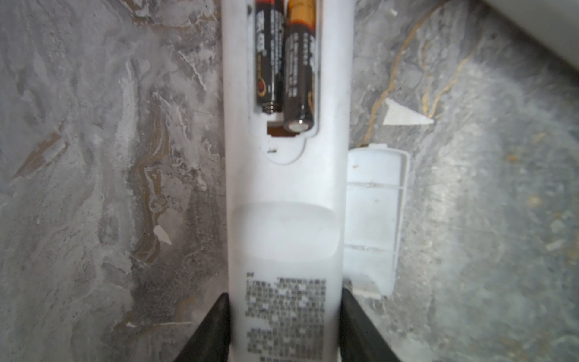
1. What's the z-distance of the surface at [250, 330] from the camera in inches? No need to be exact.
3 inches.
2. Is the surface at [116, 20] or the surface at [512, 110] the nearer one?
The surface at [512, 110].
3. Does the surface at [331, 227] or the surface at [111, 92] sit farther from the camera?
The surface at [111, 92].
4. Is the surface at [258, 40] farther from the camera than the surface at [384, 275], or is it the other way around?
The surface at [384, 275].
5. What is the direct line distance between the surface at [250, 330] and the surface at [512, 110] in inches? No need to be exact.
5 inches.
